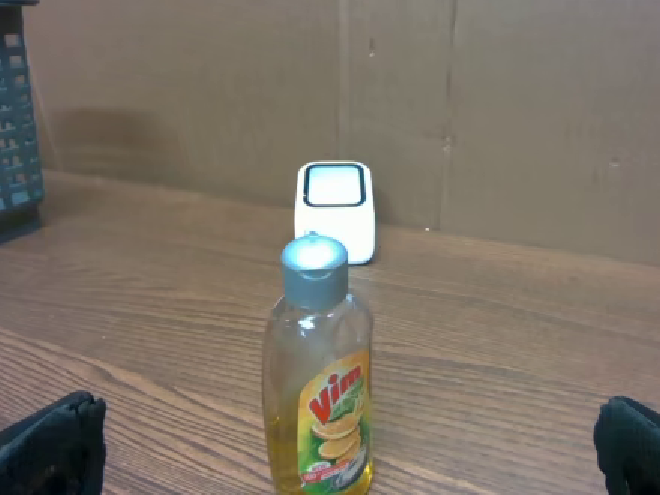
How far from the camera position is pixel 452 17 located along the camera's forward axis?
53.8 centimetres

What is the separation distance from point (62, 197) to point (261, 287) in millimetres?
471

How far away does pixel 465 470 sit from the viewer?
0.30 metres

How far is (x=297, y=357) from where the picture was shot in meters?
0.23

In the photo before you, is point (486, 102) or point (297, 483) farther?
point (486, 102)

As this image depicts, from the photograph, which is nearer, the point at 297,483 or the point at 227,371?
the point at 297,483

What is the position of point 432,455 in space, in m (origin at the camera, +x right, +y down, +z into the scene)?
(0.068, 0.136, 0.316)

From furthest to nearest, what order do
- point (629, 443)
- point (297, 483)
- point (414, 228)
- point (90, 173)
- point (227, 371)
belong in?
point (90, 173) → point (414, 228) → point (227, 371) → point (297, 483) → point (629, 443)

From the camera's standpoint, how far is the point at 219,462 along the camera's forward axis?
31.9 cm

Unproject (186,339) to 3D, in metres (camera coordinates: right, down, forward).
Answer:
(-0.126, 0.081, 0.441)

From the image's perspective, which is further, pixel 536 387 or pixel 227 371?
pixel 227 371

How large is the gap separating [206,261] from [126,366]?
0.617 feet

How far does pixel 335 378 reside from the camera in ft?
0.77

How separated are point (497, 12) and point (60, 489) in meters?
0.57

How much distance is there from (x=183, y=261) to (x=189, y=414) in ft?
0.83

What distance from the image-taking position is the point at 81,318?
0.48 m

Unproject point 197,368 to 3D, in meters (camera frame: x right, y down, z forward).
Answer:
(-0.107, 0.098, 0.406)

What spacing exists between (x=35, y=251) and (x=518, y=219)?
1.954 feet

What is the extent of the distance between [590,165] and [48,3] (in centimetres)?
86.9

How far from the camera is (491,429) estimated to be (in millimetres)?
332

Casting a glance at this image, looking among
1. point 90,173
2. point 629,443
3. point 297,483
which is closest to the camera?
point 629,443

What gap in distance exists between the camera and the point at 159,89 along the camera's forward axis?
78.1 centimetres

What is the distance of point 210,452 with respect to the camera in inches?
12.87
